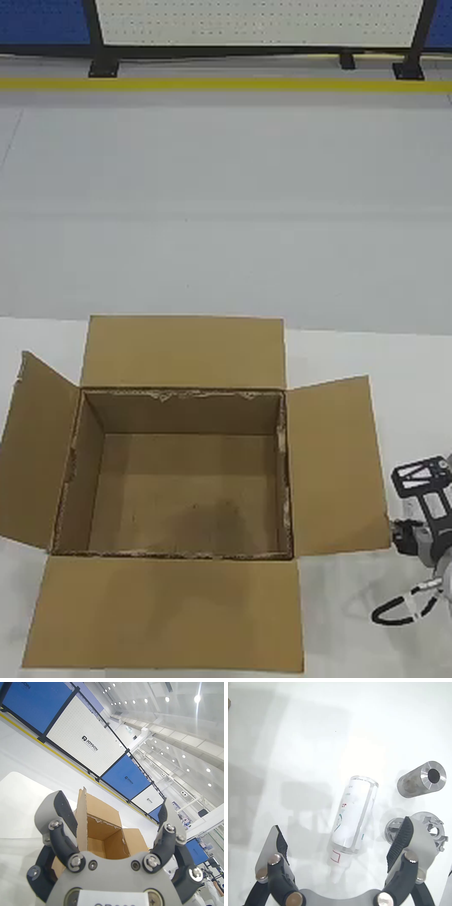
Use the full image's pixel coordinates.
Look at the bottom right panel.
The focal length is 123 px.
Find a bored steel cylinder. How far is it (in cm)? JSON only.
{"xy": [420, 782], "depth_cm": 14.5}
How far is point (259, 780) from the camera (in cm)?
16.6
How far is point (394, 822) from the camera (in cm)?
17.8
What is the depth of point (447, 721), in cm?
20.5
